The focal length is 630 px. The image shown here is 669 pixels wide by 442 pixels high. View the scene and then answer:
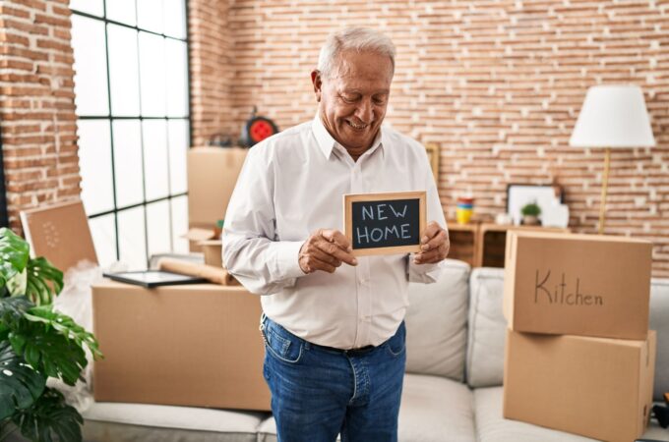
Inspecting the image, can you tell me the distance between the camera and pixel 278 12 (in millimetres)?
5012

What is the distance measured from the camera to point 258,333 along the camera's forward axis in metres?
2.14

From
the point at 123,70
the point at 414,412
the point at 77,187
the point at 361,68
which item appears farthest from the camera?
the point at 123,70

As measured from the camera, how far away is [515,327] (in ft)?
6.63

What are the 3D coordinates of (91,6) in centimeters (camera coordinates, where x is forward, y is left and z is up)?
(336, 129, 114)

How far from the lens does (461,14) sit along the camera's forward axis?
187 inches

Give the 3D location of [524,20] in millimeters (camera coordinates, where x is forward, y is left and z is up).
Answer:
(4672, -1410, 1490)

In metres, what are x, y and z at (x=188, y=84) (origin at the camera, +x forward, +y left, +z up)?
(4.61, 1.07, 1.00)

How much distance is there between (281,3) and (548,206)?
260 cm

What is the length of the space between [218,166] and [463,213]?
1.89 m

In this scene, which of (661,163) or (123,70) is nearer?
(123,70)

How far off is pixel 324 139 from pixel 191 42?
3446 millimetres

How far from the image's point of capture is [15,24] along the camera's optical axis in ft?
8.58

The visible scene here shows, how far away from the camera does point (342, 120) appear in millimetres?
1437

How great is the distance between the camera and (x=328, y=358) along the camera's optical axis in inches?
57.0

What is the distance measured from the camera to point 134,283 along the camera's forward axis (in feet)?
7.18

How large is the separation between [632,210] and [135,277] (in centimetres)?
384

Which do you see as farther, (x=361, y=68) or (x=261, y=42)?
(x=261, y=42)

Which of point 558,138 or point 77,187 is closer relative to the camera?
point 77,187

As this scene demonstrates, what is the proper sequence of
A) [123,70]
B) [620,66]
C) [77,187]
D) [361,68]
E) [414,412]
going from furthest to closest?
[620,66] → [123,70] → [77,187] → [414,412] → [361,68]

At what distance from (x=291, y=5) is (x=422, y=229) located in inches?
156

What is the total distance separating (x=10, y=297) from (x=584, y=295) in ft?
5.63

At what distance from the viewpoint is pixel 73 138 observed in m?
3.07
